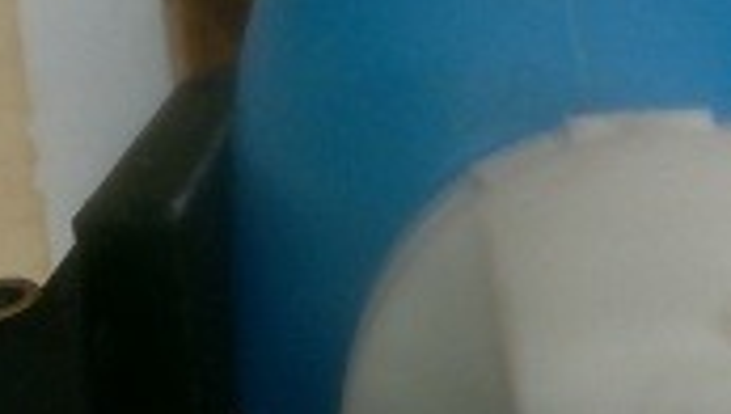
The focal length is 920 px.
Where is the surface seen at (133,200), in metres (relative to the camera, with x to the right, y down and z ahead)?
(-0.019, -0.001, 0.079)

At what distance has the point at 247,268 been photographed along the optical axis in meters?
0.09

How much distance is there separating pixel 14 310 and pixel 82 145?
39.5 centimetres

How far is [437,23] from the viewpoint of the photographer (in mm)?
75

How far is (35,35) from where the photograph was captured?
45.3 centimetres

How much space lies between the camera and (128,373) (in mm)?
81

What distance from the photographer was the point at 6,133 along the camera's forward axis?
47.0 centimetres

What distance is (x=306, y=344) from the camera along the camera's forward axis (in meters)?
0.08

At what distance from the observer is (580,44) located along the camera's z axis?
72 mm

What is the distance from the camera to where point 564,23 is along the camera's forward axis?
2.86 inches

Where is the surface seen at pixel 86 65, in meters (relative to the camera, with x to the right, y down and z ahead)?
(-0.134, -0.069, 0.449)

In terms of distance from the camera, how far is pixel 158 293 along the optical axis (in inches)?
3.09

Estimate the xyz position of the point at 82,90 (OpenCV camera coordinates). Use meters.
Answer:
(-0.135, -0.057, 0.450)
